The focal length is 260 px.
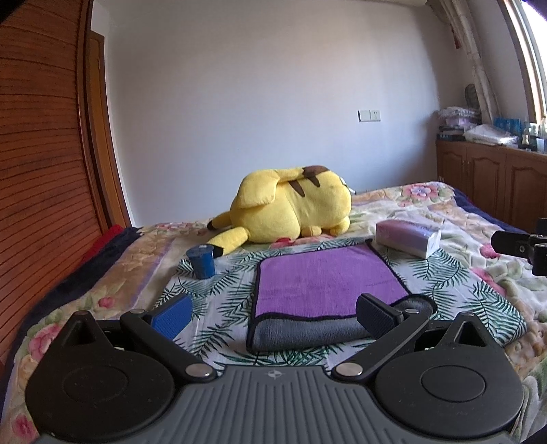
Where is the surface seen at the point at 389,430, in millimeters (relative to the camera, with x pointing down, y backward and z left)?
(40, -37, -23)

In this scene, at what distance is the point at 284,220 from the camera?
28.08 inches

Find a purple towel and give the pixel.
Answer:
[325,283]

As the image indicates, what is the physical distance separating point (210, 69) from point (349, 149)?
108.2 centimetres

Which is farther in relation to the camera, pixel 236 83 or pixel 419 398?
pixel 236 83

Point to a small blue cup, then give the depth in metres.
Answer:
(202, 261), 0.530 metres

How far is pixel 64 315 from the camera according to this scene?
37.2 centimetres

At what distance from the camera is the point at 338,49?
1.339m

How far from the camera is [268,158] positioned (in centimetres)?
161.0

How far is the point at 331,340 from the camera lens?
1.047 ft

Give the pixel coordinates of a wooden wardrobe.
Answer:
(41, 171)

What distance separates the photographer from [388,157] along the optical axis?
1.606m

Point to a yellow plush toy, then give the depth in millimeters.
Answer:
(291, 212), 722 millimeters

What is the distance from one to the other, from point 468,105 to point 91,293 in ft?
7.981

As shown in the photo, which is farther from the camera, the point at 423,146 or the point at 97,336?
the point at 423,146

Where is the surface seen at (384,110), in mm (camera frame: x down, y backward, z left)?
(-874, -1488, -741)

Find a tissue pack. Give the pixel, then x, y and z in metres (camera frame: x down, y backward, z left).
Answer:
(407, 237), at (0.002, -0.516, -0.291)

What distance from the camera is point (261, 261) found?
586 mm

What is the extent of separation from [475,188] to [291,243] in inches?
52.98

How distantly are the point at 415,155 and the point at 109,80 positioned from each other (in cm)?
236.0

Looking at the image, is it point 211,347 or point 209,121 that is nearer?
point 211,347

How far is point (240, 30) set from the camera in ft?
4.189
